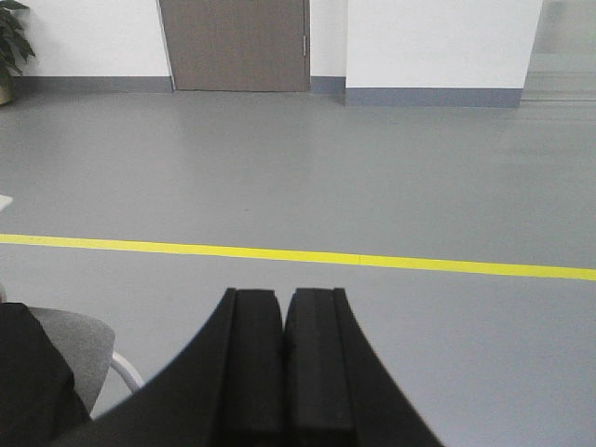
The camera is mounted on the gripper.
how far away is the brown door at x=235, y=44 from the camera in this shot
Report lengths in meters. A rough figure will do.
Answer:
2.92 m.
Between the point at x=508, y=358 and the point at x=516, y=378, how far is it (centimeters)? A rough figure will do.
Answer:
6 cm.
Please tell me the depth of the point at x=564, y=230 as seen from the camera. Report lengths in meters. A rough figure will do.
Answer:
1.60 m.
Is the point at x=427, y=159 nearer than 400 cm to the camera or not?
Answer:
Yes.
